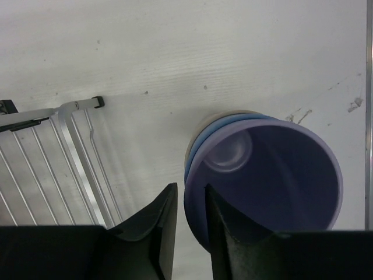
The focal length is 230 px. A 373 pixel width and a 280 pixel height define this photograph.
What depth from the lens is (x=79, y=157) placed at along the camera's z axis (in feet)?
0.69

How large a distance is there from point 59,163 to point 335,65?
0.38m

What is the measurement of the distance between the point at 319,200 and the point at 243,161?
0.09 m

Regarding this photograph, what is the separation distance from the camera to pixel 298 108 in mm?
298

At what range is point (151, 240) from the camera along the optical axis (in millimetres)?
77

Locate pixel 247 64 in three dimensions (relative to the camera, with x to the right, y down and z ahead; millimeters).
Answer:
(69, -97, 282)

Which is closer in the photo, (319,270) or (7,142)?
(319,270)

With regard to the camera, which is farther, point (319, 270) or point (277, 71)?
point (277, 71)

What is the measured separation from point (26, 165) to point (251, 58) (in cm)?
32.7

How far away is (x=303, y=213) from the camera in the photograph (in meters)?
0.15

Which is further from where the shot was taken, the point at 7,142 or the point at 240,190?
the point at 7,142

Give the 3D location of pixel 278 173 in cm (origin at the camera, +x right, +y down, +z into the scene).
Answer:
(7.0, 2.3, 18.2)

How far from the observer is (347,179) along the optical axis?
326 millimetres

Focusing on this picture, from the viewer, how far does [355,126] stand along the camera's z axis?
0.31m

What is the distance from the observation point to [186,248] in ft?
1.16

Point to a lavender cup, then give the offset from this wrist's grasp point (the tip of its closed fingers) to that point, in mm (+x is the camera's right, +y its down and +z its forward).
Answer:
(280, 175), offset (71, 7, 31)

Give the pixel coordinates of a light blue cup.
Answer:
[201,137]

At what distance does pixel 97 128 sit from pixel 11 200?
16.7 centimetres

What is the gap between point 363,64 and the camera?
0.942ft
